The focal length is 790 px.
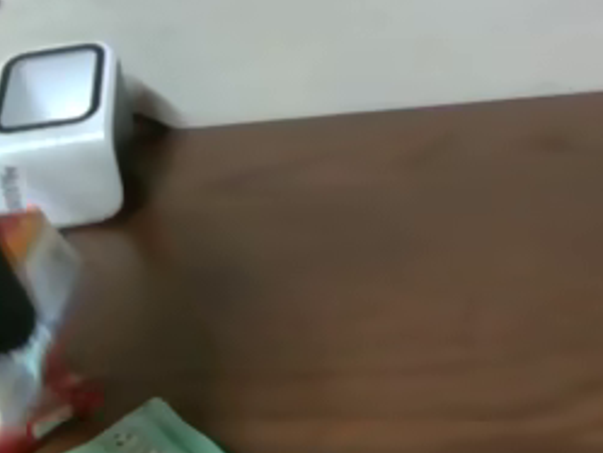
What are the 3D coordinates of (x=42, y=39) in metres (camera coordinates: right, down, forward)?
(-0.196, -0.141, 0.604)

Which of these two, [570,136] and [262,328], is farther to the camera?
[570,136]

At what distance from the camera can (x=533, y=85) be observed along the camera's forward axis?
584 millimetres

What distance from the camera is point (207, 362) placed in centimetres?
38.0

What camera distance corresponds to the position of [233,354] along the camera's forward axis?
0.383 metres

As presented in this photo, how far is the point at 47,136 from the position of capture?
0.486 metres

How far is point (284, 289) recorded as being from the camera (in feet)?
1.388

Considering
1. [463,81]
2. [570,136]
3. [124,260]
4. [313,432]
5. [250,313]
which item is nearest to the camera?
[313,432]

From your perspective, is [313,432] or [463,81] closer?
[313,432]

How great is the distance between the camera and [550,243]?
0.425m

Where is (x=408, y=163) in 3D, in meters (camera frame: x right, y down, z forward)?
(0.072, -0.042, 0.532)

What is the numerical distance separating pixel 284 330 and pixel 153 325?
0.233 feet

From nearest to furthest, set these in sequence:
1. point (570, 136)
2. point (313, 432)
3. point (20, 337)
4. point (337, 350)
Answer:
point (20, 337), point (313, 432), point (337, 350), point (570, 136)

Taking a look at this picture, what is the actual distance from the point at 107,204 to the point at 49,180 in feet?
0.124

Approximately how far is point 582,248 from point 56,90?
0.344m

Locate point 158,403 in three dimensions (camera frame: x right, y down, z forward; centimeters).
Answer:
(-6.1, 7.6, 33.8)

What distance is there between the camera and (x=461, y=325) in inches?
14.81

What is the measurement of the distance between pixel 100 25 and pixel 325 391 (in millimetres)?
366

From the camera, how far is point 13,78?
1.760ft

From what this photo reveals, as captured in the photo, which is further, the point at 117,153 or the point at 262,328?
the point at 117,153

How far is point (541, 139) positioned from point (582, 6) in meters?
0.104

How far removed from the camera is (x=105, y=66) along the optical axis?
0.528 metres

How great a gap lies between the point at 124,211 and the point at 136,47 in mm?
147
